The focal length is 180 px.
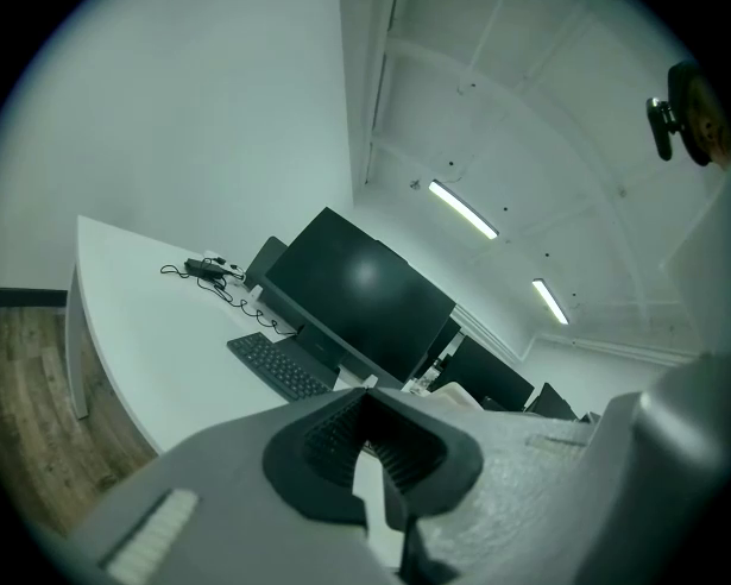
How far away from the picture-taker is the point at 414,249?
3.20 metres

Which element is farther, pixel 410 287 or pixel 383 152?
pixel 383 152

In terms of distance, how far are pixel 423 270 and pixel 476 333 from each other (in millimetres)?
1538

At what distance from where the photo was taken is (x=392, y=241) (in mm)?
3215

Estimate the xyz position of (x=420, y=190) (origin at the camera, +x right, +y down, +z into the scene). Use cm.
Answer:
(97.3, -181.9, 290.5)

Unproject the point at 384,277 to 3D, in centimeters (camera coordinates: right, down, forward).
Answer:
(5.6, -4.4, 52.8)

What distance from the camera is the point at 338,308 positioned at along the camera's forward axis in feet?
1.65

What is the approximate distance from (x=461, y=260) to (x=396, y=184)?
191.2 cm

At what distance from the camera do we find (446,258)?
3174 mm

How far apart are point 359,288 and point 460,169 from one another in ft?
9.00

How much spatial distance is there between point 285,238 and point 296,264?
1769 millimetres

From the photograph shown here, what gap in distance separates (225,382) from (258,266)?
1.713 ft

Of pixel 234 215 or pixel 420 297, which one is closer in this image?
pixel 420 297

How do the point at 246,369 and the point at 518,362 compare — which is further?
the point at 518,362

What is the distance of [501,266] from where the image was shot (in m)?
2.98

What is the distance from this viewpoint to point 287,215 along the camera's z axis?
1784mm

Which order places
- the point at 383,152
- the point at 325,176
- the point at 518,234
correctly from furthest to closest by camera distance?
the point at 383,152, the point at 518,234, the point at 325,176

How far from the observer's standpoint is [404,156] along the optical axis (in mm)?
2345

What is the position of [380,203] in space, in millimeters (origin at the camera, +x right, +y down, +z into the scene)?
(304, -1745, 3330)

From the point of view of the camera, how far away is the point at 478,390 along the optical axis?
813 millimetres

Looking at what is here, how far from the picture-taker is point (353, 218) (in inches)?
129.49

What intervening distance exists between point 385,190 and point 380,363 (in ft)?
12.15

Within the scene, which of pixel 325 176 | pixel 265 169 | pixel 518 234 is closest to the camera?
pixel 265 169
